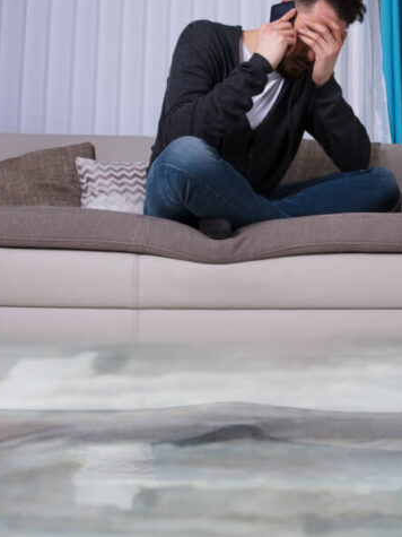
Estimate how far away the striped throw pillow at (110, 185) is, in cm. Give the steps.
Endpoints: (79, 184), (145, 184)
Physical size ≈ 23.1 cm
Size in the image = 145 − 79 = 66 px
Focal length ≈ 610 px
Depth = focal length × physical size ÷ size in the image = 610 × 23.1 ÷ 66 = 213.5 cm
